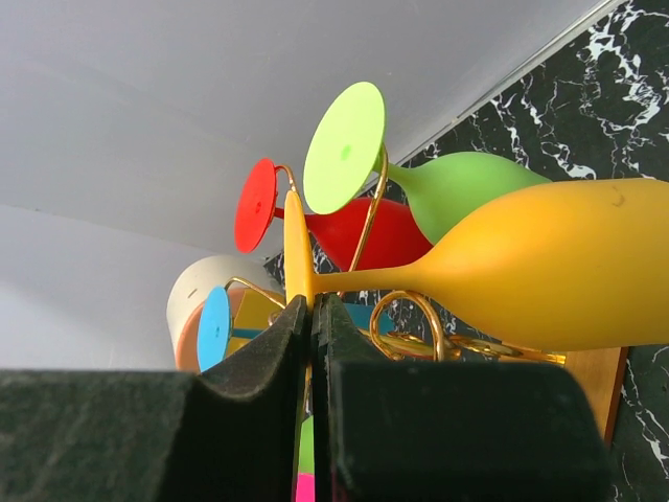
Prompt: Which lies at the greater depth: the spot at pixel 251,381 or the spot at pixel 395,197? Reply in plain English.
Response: It's the spot at pixel 395,197.

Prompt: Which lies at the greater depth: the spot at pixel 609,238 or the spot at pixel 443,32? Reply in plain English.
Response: It's the spot at pixel 443,32.

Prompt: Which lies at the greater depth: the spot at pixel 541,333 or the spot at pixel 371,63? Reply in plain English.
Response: It's the spot at pixel 371,63.

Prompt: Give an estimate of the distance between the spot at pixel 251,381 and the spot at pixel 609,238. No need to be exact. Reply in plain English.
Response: About 14 cm, straight-line.

